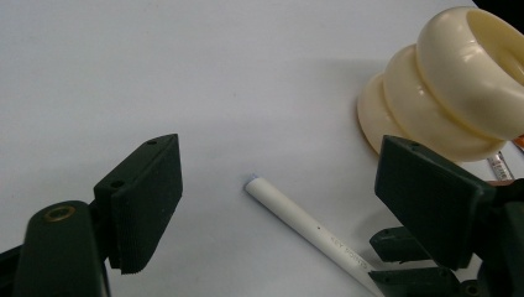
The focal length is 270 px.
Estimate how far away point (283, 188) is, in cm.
17.8
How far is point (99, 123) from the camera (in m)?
0.153
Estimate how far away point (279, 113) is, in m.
0.208
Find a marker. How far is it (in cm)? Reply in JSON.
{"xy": [261, 188], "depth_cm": 16.2}
